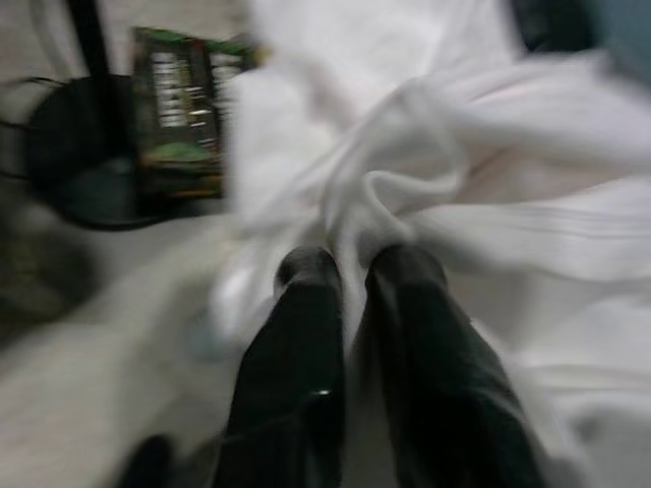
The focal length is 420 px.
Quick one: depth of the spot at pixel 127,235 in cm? approximately 79 cm
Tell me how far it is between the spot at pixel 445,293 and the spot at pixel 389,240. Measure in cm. approximately 2 cm
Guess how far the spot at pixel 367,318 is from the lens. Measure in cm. approximately 8 cm
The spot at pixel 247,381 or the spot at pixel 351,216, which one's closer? the spot at pixel 247,381
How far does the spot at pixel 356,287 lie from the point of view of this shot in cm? approximately 8 cm
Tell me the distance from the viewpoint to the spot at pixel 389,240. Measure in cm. approximately 9 cm
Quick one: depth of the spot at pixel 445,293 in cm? approximately 7 cm
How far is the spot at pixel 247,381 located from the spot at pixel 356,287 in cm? approximately 3 cm
